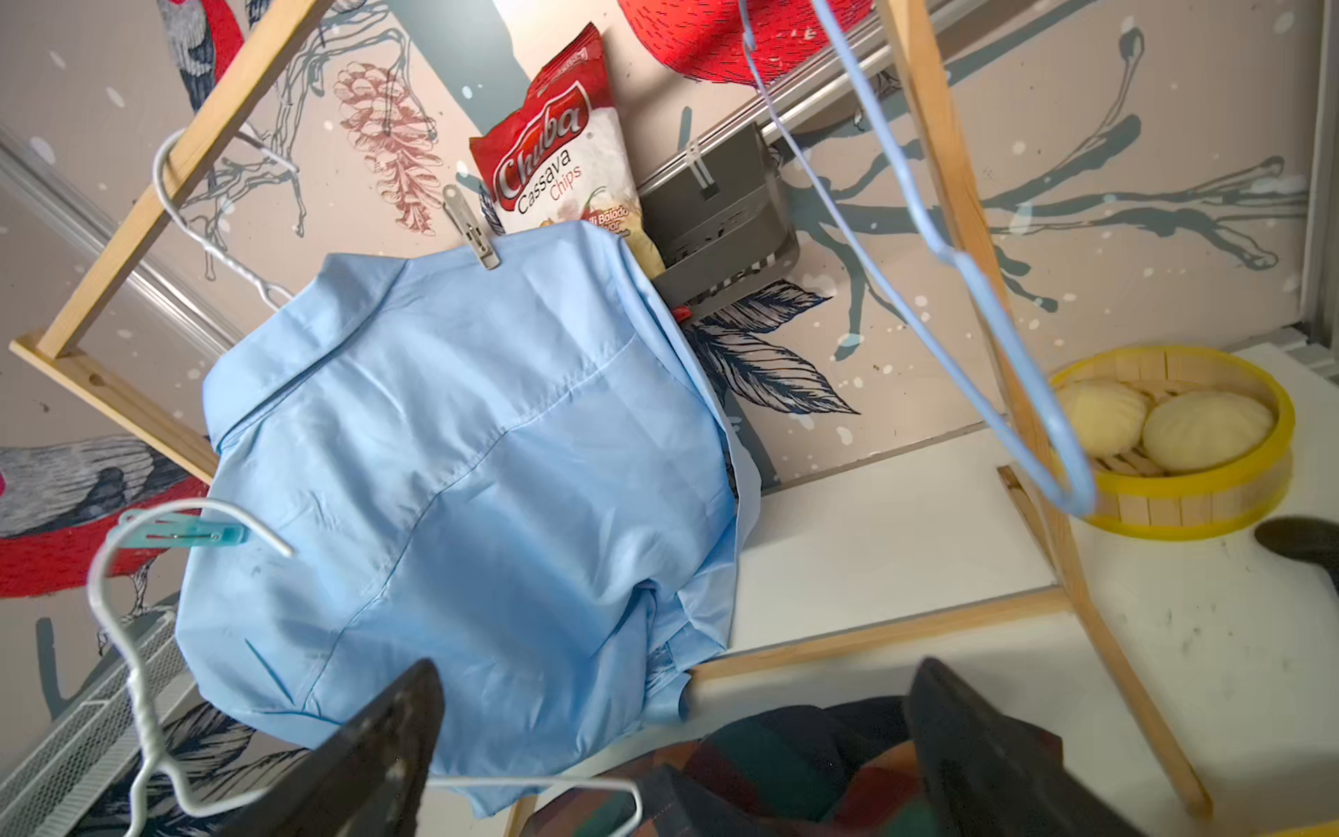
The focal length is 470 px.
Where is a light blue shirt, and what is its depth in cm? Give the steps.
Position in the image: (471, 428)
Edges: (443, 772), (505, 236)
Size in the image = √((505 − 443)² + (772 − 236)²) = 540 px
Actual size ≈ 39.1 cm
Depth = focal length × actual size ÷ size in the image = 470 × 39.1 ÷ 540 = 34.0 cm
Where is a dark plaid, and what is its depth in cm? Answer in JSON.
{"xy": [811, 771], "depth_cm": 29.2}
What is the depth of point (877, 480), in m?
0.596
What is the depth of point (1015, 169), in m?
0.467
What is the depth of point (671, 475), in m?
0.430
